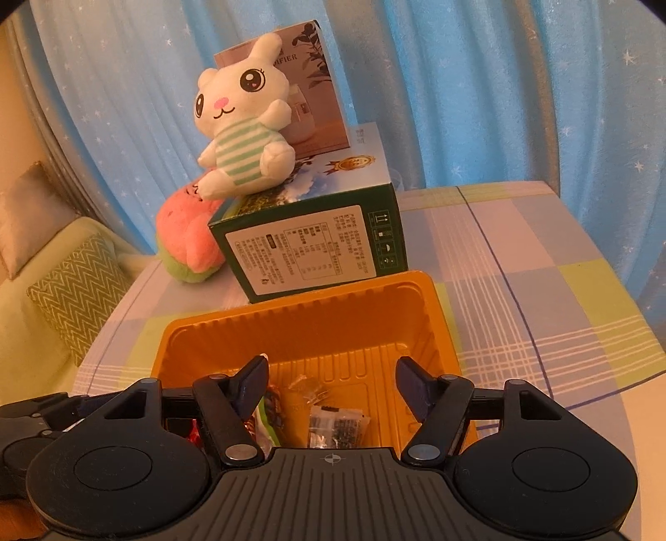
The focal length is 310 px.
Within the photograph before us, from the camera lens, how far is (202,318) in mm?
296

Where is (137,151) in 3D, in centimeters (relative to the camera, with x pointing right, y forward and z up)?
(-66.0, 83.1, 46.2)

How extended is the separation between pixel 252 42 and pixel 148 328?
1.425 ft

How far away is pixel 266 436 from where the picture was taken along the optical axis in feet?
0.768

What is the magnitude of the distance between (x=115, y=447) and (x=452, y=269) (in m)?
0.363

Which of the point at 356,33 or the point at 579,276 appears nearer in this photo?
the point at 579,276

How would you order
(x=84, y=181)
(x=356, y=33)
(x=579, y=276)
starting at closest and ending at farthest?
(x=579, y=276) → (x=356, y=33) → (x=84, y=181)

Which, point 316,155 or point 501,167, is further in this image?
point 501,167

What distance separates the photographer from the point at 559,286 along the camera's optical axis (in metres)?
0.286

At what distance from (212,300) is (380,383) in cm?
28.2

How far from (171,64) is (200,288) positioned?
1.844ft

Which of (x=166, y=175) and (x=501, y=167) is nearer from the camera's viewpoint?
(x=501, y=167)

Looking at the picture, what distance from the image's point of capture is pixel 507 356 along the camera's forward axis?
0.254 metres

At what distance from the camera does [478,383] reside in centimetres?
24.6

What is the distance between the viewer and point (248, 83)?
0.861ft

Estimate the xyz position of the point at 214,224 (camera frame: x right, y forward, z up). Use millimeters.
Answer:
(-130, 322, 70)

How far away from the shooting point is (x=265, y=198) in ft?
1.054

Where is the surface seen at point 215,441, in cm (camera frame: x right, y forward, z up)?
(-2.6, 6.0, -3.4)

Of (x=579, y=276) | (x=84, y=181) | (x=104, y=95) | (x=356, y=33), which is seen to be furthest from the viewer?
(x=84, y=181)

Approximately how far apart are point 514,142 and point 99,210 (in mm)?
1511

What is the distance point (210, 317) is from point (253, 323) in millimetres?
47

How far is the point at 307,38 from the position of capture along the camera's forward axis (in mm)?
285

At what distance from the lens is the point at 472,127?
507 mm
